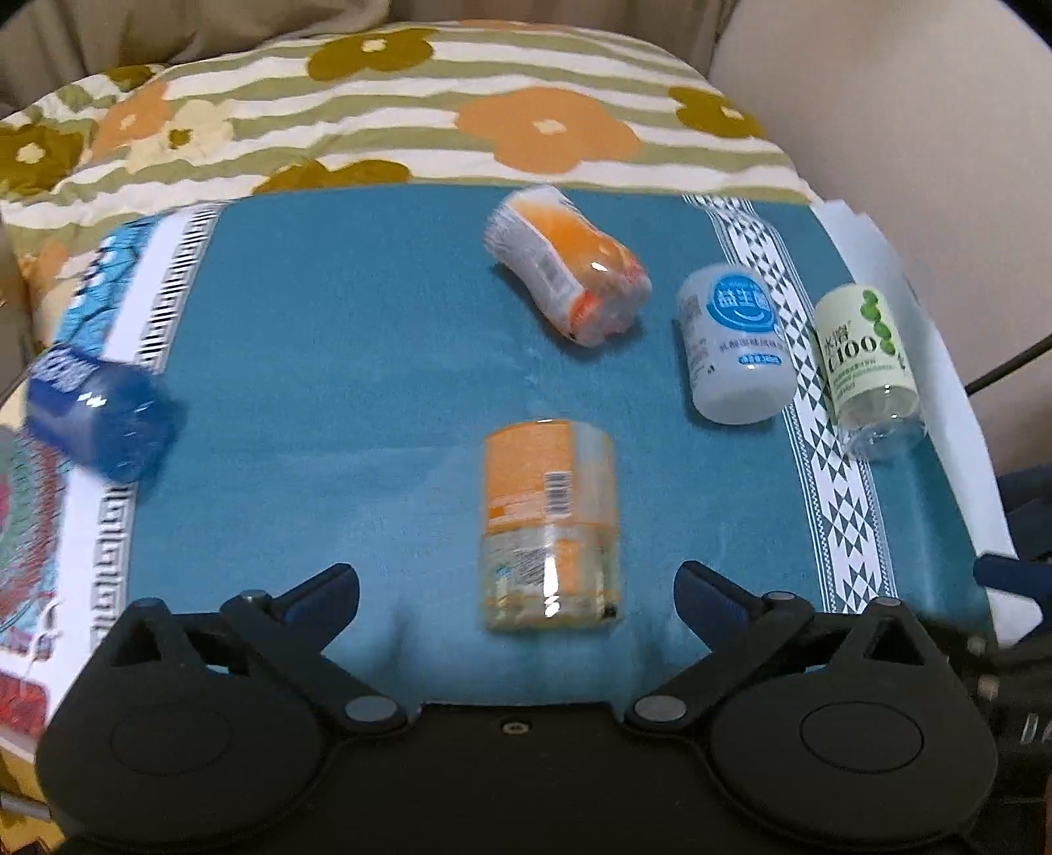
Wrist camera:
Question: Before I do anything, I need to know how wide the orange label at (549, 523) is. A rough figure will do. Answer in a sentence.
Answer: From the image, the width of the orange label at (549, 523) is estimated at 5 centimetres.

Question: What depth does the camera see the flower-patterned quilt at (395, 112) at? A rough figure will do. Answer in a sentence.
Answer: The camera's distance to the flower-patterned quilt at (395, 112) comes out to 64 centimetres.

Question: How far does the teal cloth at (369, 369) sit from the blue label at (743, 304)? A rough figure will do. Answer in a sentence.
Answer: Taking depth into account, the blue label at (743, 304) and the teal cloth at (369, 369) are 21 centimetres apart.

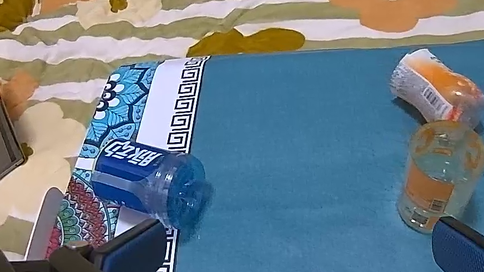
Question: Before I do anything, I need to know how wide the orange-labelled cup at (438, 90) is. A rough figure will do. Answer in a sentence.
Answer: From the image, the width of the orange-labelled cup at (438, 90) is estimated at 5 centimetres.

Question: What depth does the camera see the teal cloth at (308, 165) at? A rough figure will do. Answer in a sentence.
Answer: The camera's distance to the teal cloth at (308, 165) comes out to 39 centimetres.

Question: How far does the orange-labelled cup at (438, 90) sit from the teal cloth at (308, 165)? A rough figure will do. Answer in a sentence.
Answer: Taking depth into account, the teal cloth at (308, 165) and the orange-labelled cup at (438, 90) are 14 centimetres apart.

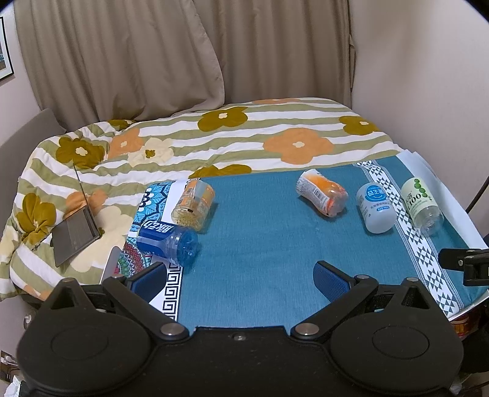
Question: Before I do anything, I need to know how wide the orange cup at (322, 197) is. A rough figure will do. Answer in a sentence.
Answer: From the image, the width of the orange cup at (322, 197) is estimated at 5 centimetres.

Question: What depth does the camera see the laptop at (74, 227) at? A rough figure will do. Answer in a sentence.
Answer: The camera's distance to the laptop at (74, 227) comes out to 73 centimetres.

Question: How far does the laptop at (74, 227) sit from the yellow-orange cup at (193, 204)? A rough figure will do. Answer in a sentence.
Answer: Taking depth into account, the yellow-orange cup at (193, 204) and the laptop at (74, 227) are 67 centimetres apart.

